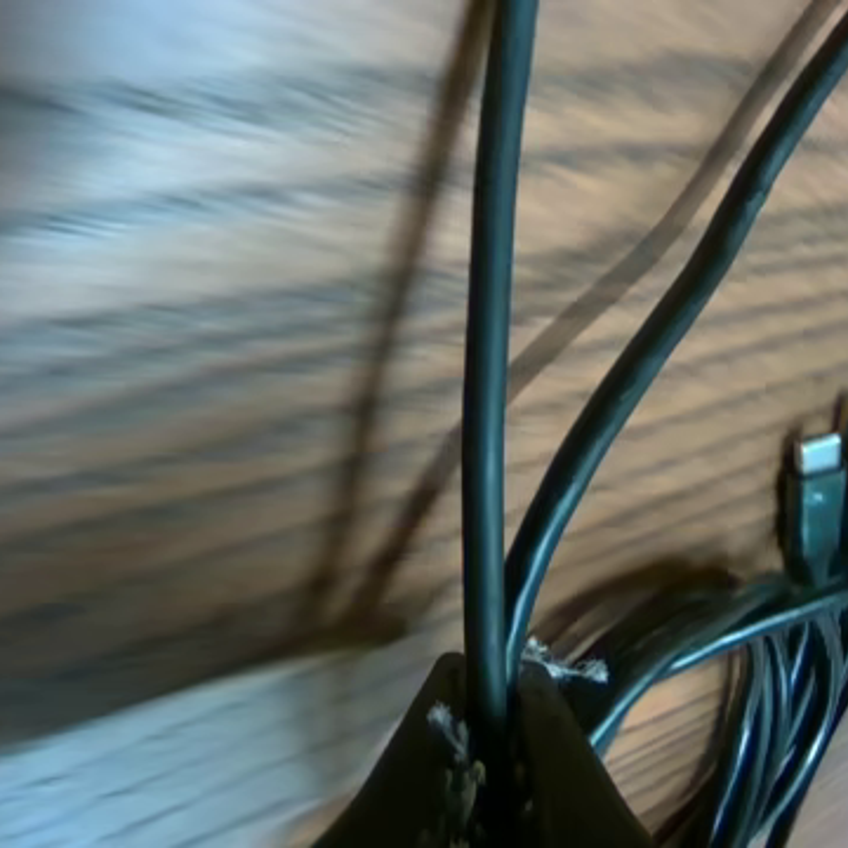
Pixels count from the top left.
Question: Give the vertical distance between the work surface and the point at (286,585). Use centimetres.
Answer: About 0.0 cm.

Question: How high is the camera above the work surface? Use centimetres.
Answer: About 7.0 cm.

